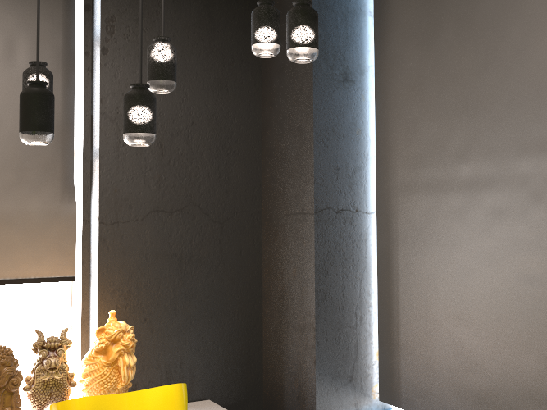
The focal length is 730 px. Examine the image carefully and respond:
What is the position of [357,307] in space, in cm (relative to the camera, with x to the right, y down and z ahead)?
(51, 63, 445)

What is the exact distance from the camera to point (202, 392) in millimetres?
4696

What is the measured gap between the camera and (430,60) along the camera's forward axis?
4.03 m

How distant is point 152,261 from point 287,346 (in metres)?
1.00

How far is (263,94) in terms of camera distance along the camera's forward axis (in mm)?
4911

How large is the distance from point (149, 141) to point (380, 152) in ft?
89.1

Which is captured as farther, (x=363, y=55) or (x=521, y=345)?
(x=363, y=55)

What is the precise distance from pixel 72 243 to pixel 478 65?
2.63 meters

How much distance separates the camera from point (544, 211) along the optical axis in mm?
3331

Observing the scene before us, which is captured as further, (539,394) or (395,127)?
(395,127)

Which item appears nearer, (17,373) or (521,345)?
(521,345)

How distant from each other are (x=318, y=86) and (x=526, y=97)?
4.39ft

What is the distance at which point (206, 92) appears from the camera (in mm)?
4746

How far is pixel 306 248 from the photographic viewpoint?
14.4 ft

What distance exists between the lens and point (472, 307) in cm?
374

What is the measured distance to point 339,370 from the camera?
438cm

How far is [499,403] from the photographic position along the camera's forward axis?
358cm

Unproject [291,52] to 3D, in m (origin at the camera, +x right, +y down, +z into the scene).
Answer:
(0.62, -5.25, 24.71)

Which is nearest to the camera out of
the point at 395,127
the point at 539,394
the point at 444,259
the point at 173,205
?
the point at 539,394

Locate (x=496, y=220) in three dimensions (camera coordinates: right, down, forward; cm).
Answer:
(111, 8, 359)

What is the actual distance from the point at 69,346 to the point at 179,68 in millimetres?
1857

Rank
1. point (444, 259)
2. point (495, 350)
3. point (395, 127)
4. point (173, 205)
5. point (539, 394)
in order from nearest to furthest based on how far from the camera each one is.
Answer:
point (539, 394) → point (495, 350) → point (444, 259) → point (395, 127) → point (173, 205)

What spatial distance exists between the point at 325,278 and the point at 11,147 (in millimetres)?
2053
